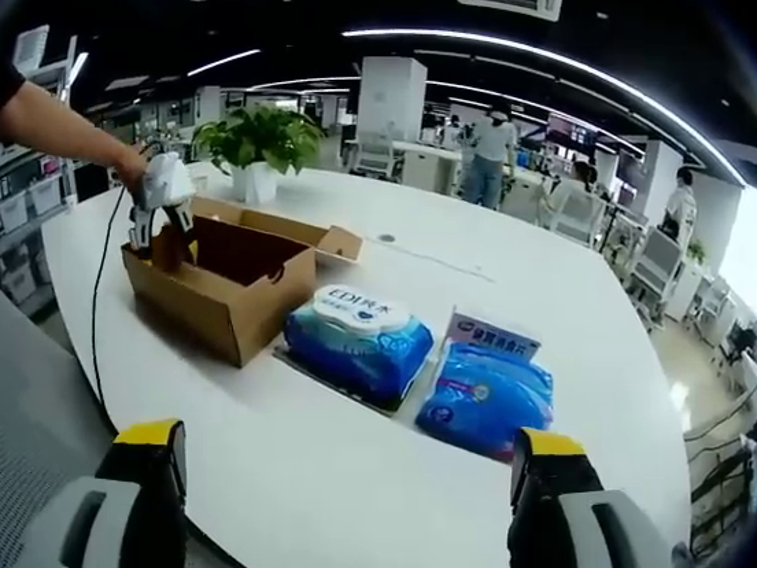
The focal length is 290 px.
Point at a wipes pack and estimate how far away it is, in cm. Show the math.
Position in the image: (355, 339)
Opposite edges: (296, 310), (417, 370)
Span in pixels = sqrt((417 - 296)**2 + (370 - 310)**2) = 135 px
Physical span ~ 13.9 cm
Distance = focal length * physical span / span in pixels = 290 * 13.9 / 135 = 29.9 cm
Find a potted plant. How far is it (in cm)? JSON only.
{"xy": [263, 140], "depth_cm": 68.9}
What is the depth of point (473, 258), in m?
0.596
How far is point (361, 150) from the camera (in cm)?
332.7
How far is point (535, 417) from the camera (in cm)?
20.7
